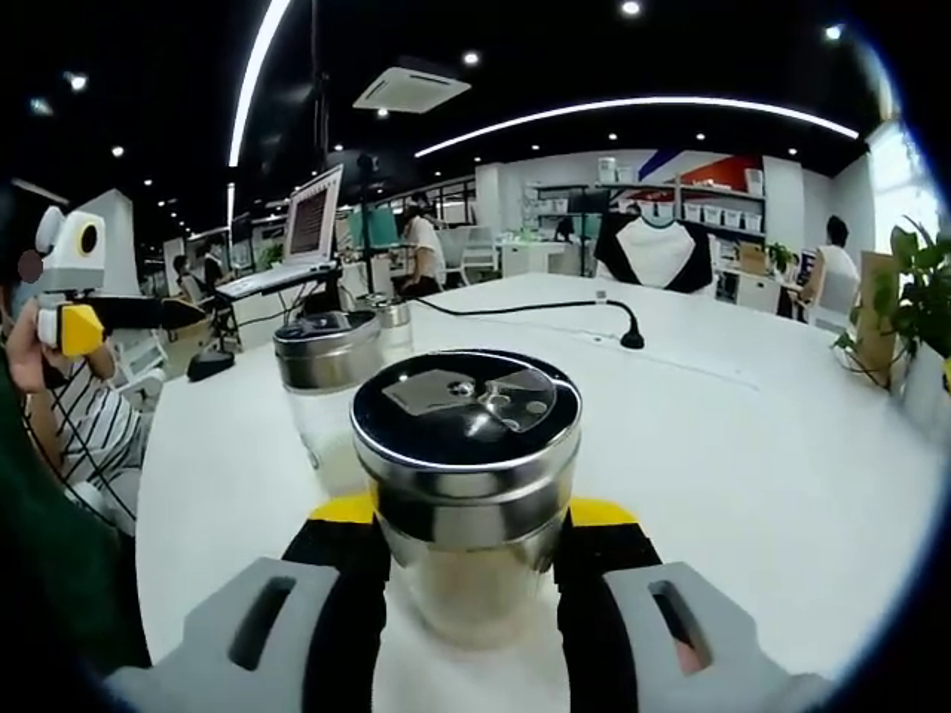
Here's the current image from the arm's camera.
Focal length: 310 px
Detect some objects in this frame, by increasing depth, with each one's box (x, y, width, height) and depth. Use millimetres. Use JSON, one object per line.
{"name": "black power cable", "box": [416, 299, 229, 50], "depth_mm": 395}
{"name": "silver laptop", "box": [217, 165, 126, 135], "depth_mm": 690}
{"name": "white office chair", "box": [438, 227, 33, 60], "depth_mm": 2586}
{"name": "white storage bin", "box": [703, 205, 21, 21], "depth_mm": 3128}
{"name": "white storage bin", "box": [684, 202, 19, 21], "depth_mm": 3357}
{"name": "white office chair", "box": [462, 226, 37, 46], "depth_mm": 3423}
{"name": "white storage bin", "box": [657, 202, 18, 18], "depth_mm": 3741}

